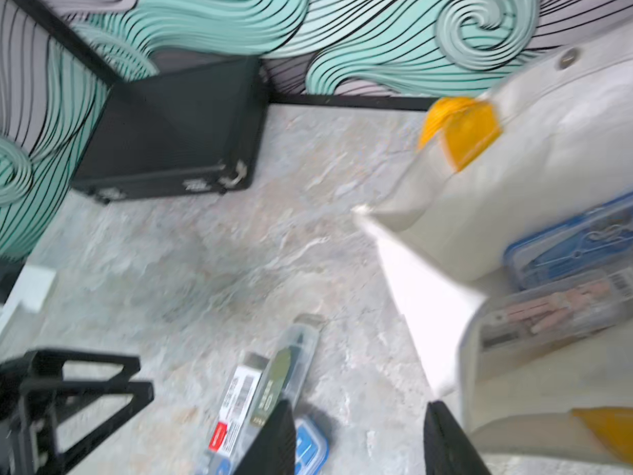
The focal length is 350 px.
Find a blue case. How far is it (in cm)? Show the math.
Location: (592, 234)
Opposite edges: (582, 212), (605, 264)
Size in the image = √((605 - 582)² + (264 - 212)²) = 57 px
True size ≈ 5.4 cm
Distance = focal length × true size / size in the image = 350 × 5.4 / 57 = 33.2 cm
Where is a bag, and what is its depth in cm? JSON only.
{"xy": [598, 133], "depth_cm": 24.2}
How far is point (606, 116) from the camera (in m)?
0.232
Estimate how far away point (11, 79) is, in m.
0.589
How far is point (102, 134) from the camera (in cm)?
56.2
